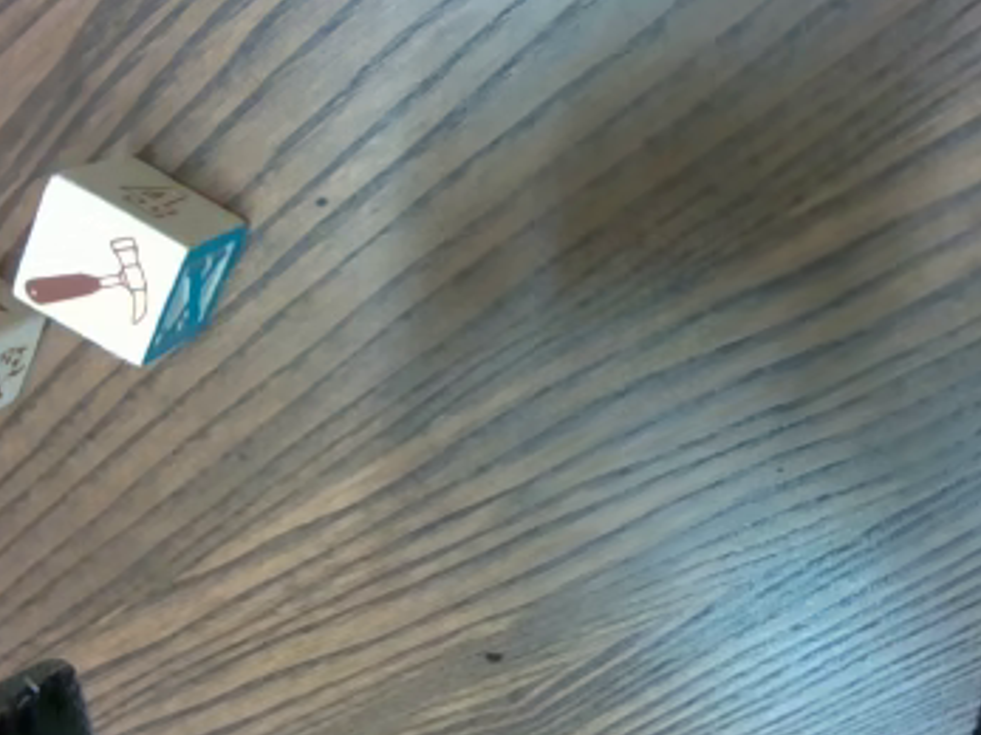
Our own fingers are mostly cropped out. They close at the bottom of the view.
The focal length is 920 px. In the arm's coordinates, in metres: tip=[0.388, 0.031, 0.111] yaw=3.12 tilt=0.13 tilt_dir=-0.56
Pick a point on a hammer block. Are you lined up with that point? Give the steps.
Hammer block: at (134, 244)
Where the gripper would land: (589, 349)
Error right in the picture ~ -0.089 m
Error up in the picture ~ 0.027 m
Picture right, in the arm's axes = (cos(yaw), sin(yaw)) = (cos(3.12), sin(3.12)) = (-1.000, 0.022)
Picture up, in the arm's axes = (-sin(yaw), cos(yaw)) = (-0.022, -1.000)
Move = error right * picture right + error up * picture up = -0.089 * (-1.000, 0.022) + 0.027 * (-0.022, -1.000) = (0.088, -0.029) m
Goal = tip + move = (0.388, 0.031) + (0.088, -0.029) = (0.476, 0.002) m
Length of the move = sqrt(0.088**2 + (-0.029)**2) = 0.093 m
Lined up (within 0.02 m)? 0.093 >= 0.02, so no
